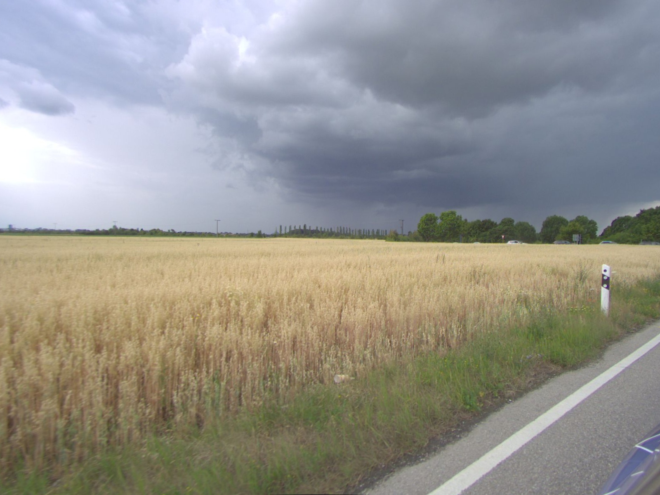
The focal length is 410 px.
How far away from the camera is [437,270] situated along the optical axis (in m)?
9.03

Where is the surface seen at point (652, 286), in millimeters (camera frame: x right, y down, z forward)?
(8402, 990, 10910)

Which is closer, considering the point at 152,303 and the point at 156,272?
the point at 152,303

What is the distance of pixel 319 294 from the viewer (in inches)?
235

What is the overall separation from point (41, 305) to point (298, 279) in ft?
10.6

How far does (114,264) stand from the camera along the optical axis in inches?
317

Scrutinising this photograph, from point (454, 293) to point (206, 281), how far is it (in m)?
4.12

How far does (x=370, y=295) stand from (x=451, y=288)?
1.93 meters

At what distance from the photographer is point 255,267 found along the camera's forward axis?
767 cm

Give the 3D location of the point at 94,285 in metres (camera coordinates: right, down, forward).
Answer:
(-3.09, 0.48, 5.30)

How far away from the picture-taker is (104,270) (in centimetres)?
683

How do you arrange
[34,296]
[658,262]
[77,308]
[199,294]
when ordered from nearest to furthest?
[77,308], [34,296], [199,294], [658,262]

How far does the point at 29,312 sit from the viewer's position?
364 centimetres

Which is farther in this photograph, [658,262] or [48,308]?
[658,262]

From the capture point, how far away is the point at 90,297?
4.79 metres

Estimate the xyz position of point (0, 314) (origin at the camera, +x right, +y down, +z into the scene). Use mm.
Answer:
(-3011, 585, 3670)

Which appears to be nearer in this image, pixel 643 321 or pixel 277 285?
pixel 277 285

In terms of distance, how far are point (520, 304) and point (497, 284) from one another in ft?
6.39

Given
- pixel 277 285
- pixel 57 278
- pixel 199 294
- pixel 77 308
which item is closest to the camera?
pixel 77 308

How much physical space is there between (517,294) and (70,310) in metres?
7.48

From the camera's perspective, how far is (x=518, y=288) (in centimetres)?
850

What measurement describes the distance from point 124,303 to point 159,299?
0.53 m

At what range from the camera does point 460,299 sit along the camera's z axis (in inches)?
271
